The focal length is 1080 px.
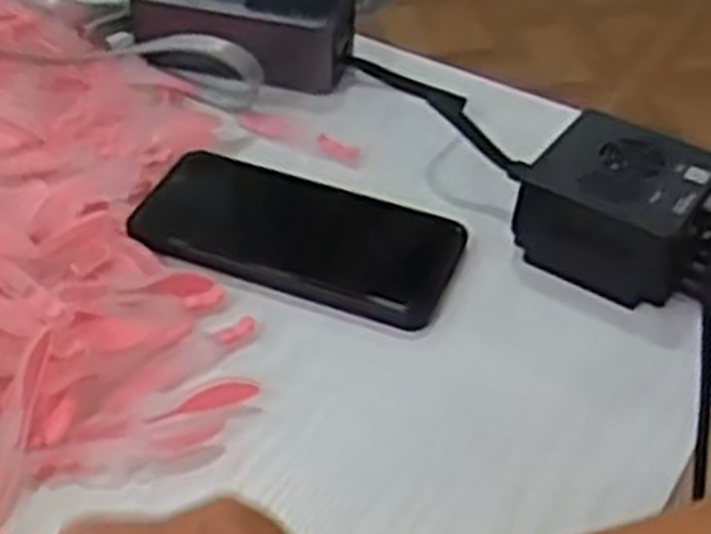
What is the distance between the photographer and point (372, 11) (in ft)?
8.477

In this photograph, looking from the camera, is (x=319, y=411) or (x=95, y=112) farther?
(x=95, y=112)

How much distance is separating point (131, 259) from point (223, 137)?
0.372ft

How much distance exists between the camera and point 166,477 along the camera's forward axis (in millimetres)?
430

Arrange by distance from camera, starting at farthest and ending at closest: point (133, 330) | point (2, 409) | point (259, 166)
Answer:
point (259, 166), point (133, 330), point (2, 409)

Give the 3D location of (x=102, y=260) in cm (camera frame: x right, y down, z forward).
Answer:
(-11.8, -0.3, 49.8)

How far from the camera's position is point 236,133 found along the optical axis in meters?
0.605

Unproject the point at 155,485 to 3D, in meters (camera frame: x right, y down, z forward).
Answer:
(-0.080, 0.087, 0.429)

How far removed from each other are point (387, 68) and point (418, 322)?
22.6 cm

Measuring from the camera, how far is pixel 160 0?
63.0cm

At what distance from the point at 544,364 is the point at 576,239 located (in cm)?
6.1

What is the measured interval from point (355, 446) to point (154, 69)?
28.6cm

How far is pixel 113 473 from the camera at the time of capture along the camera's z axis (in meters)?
0.427

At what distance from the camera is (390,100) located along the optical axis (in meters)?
0.649

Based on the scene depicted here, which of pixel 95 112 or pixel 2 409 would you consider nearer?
pixel 2 409

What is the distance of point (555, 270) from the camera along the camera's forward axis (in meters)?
0.530

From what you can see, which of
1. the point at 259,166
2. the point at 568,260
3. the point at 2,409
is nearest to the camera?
the point at 2,409

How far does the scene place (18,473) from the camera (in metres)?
0.417

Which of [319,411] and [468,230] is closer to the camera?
[319,411]

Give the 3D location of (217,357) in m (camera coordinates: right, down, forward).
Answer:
(-0.061, 0.039, 0.470)

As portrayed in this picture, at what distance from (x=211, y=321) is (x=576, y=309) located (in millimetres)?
173

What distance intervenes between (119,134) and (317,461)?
0.221 metres

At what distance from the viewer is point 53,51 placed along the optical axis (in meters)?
0.612
